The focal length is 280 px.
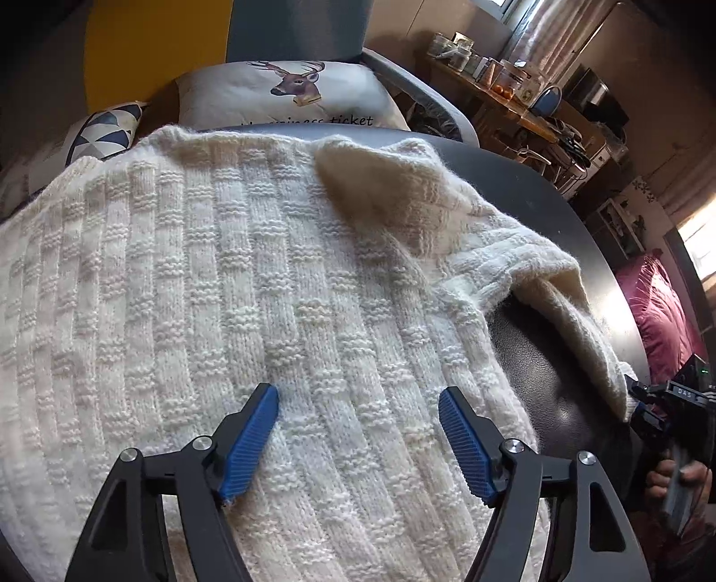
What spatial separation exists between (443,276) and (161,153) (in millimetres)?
227

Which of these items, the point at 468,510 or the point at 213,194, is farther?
the point at 213,194

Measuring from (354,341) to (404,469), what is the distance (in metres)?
0.069

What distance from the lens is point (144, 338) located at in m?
0.105

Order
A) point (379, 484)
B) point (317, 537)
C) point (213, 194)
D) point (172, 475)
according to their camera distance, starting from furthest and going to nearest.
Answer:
point (213, 194) > point (379, 484) > point (317, 537) > point (172, 475)

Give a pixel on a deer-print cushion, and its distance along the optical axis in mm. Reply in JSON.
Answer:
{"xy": [287, 94], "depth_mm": 404}

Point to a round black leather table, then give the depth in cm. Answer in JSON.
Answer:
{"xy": [528, 188], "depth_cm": 35.0}

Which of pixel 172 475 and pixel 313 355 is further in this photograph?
pixel 313 355

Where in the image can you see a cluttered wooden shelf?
(515, 90)

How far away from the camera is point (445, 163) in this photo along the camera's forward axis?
0.283m

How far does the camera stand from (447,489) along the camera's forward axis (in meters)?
0.114

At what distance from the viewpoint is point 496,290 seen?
0.560 feet

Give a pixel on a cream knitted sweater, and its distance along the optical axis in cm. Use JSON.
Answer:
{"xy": [233, 278], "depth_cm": 13.3}

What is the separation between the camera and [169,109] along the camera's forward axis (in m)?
0.398

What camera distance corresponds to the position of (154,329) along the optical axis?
10.9cm

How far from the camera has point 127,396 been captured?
9.0cm

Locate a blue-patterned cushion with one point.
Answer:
(103,130)

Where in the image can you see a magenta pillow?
(658, 309)

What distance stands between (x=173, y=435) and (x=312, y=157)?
197 millimetres

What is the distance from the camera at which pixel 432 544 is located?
98 mm

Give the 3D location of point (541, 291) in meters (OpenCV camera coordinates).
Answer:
(0.155, -0.018, 0.196)

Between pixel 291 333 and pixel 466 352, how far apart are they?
0.322 ft

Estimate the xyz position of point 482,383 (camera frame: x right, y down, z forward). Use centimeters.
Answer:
(7.1, 4.1, 14.3)
